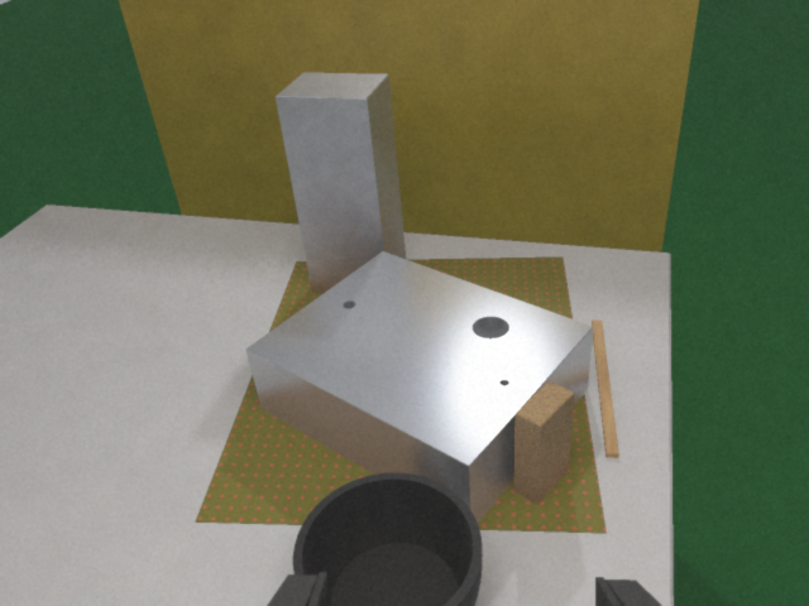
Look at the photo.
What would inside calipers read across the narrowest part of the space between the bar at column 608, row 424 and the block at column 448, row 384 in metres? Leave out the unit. 0.008
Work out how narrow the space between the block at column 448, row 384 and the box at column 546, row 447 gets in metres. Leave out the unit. 0.005
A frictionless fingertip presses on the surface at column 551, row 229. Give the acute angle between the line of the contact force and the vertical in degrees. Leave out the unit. 90
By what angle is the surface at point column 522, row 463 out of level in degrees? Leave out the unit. 90
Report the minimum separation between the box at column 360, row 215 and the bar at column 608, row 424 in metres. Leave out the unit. 0.182
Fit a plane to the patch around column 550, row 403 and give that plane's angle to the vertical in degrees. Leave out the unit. 89
